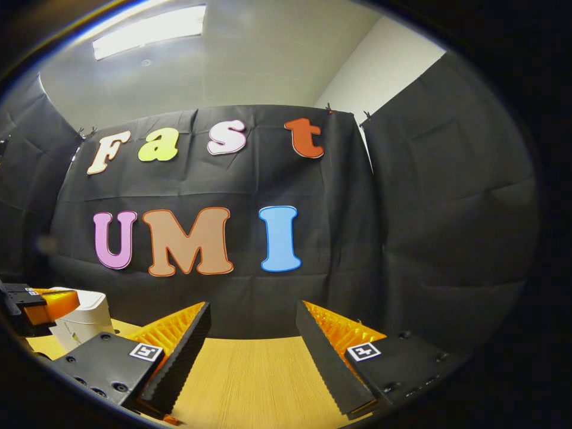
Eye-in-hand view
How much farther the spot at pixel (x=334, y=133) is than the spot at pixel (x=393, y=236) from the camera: 162 mm.
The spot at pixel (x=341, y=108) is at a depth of 1343 mm.
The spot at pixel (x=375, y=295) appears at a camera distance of 691 mm.
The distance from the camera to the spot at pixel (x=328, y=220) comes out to 738 mm.
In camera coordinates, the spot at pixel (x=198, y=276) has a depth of 621 mm.
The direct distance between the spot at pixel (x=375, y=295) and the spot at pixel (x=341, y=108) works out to 1492 mm.
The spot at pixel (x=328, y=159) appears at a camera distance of 832 mm.
